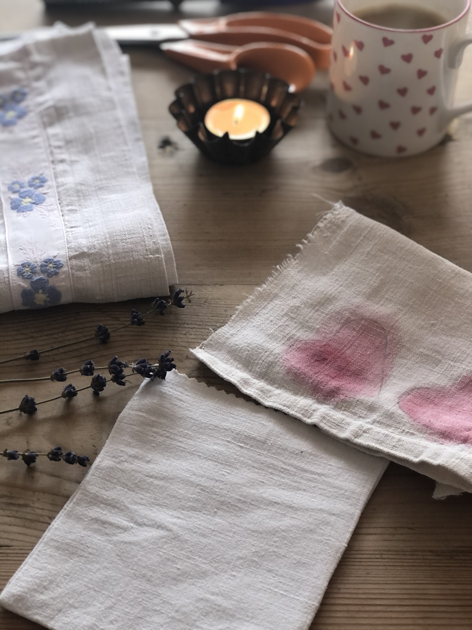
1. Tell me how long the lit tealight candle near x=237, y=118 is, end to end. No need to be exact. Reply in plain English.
around 4 centimetres
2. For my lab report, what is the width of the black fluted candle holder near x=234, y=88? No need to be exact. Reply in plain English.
Around 8 centimetres, I'd say.
